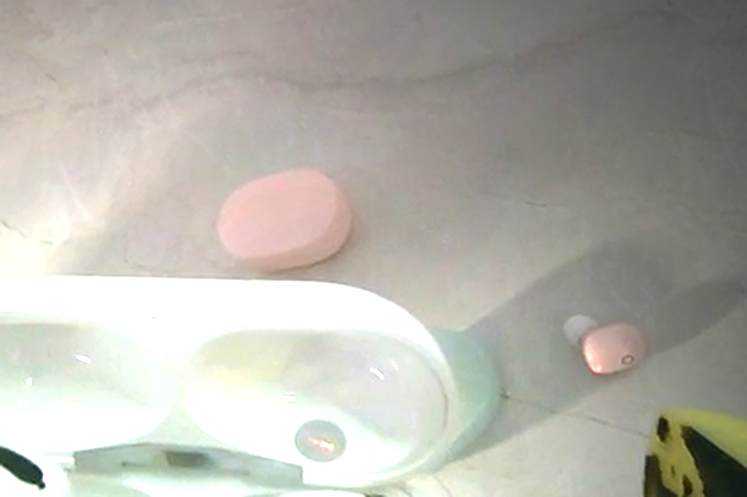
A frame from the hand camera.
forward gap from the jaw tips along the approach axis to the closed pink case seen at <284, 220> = 228 millimetres
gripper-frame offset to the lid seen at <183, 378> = 12 millimetres to the left, 11 millimetres up and 1 millimetre forward
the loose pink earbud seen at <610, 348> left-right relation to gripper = right
